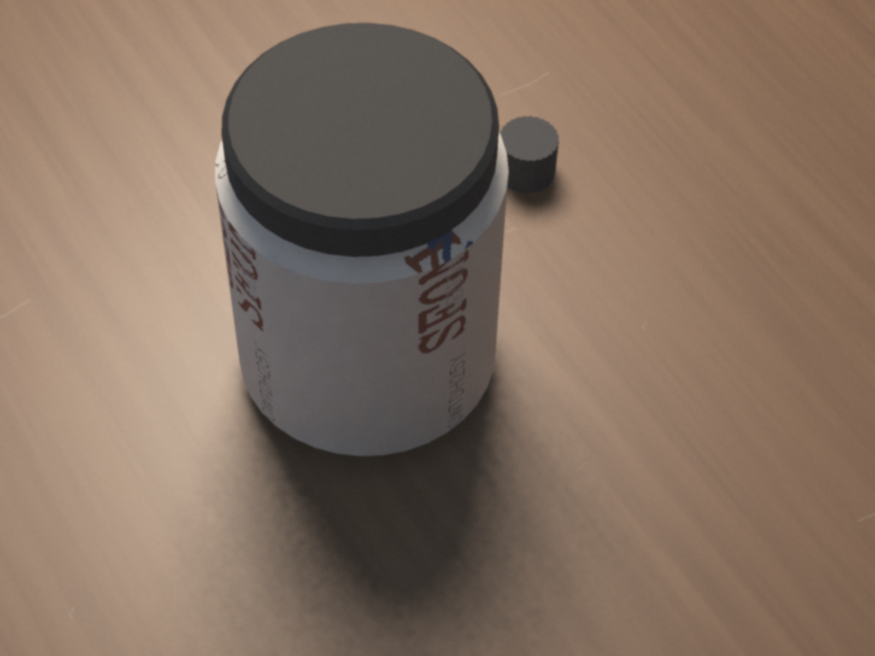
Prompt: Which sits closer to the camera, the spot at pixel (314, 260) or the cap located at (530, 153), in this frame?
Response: That would be the spot at pixel (314, 260).

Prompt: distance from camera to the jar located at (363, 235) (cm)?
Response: That's 45.0 centimetres.

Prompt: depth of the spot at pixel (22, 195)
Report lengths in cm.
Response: That's 59.4 centimetres.

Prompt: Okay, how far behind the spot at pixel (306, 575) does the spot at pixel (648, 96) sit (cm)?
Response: The gap is 11.0 centimetres.

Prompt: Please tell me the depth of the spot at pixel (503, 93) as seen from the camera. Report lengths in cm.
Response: Looks like 62.3 centimetres.

